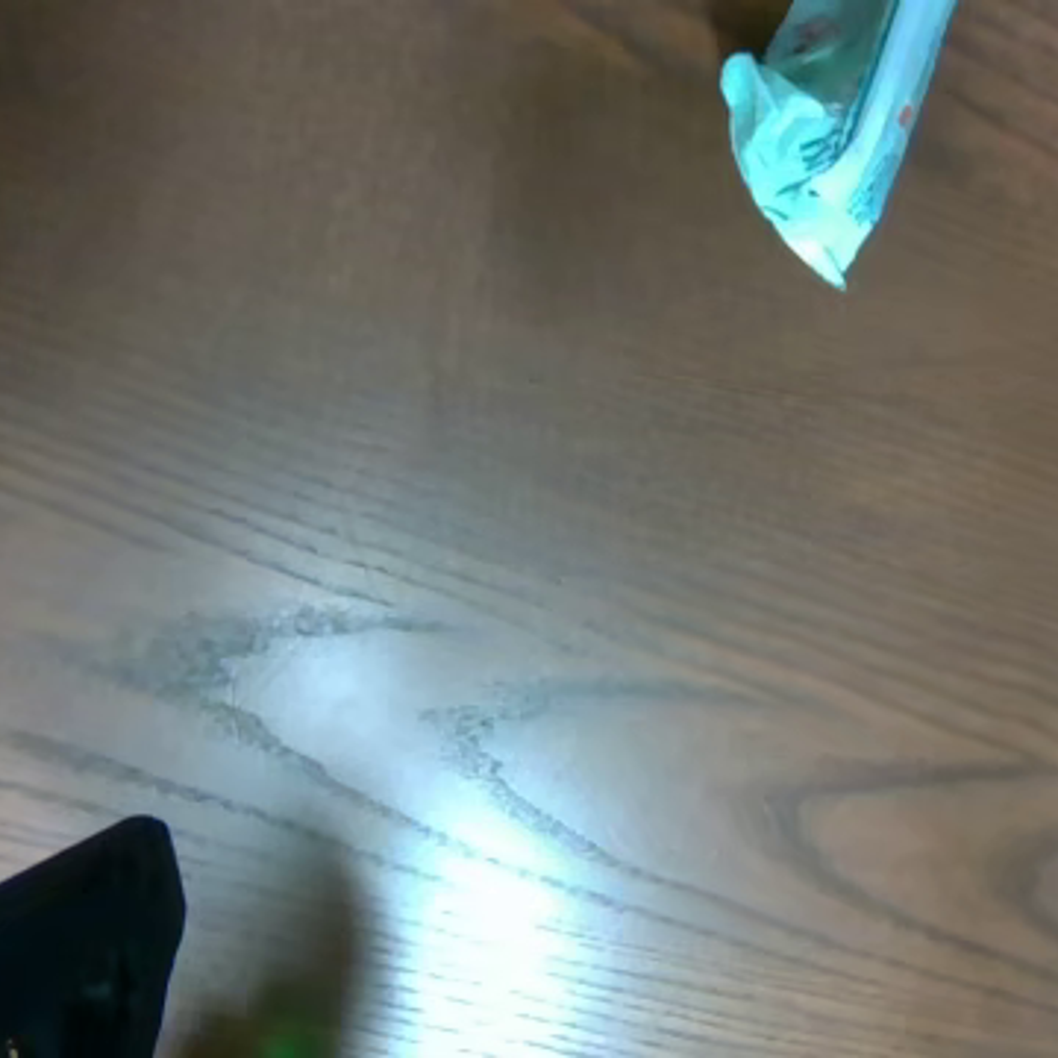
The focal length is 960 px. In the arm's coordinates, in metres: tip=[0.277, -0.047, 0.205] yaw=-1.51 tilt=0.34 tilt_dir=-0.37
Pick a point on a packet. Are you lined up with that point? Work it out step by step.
Packet: pixel (830, 98)
Spot straight below the gripper: (531, 538)
Offset right in the picture ≈ 0.082 m
Offset up in the picture ≈ 0.129 m
Picture right, in the arm's axes = (cos(yaw), sin(yaw)) = (cos(-1.51), sin(-1.51)) = (0.061, -0.998)
Picture up, in the arm's axes = (-sin(yaw), cos(yaw)) = (0.998, 0.061)
Move = offset right · picture right + offset up · picture up = 0.082 · (0.061, -0.998) + 0.129 · (0.998, 0.061) = (0.134, -0.074) m
Target = tip + move = (0.277, -0.047) + (0.134, -0.074) = (0.411, -0.121) m
Distance to move = √(0.134² + (-0.074)²) = 0.153 m
Lined up (within 0.02 m)? 0.153 ≥ 0.02, so no
